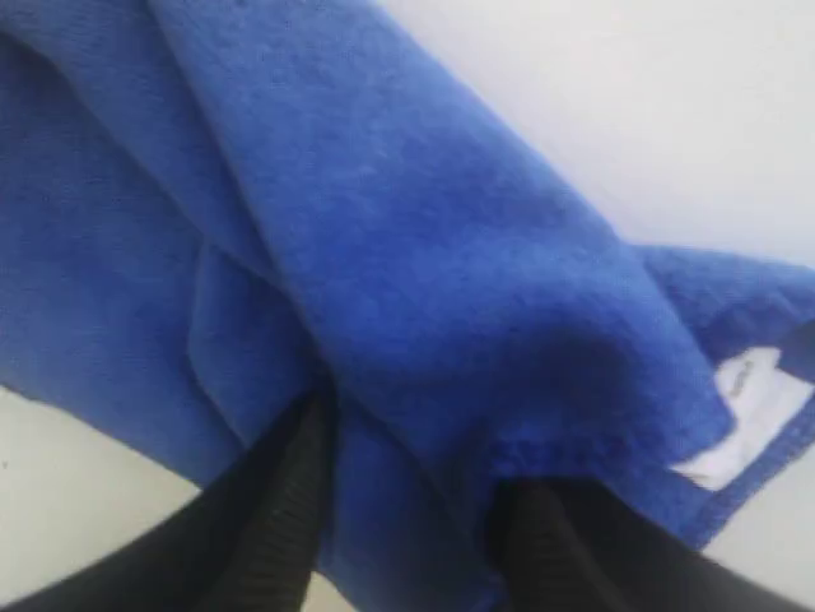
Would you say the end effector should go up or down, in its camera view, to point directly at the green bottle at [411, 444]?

not in frame

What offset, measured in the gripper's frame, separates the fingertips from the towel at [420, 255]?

right by 0.3cm, up by 3.9cm, back by 0.4cm

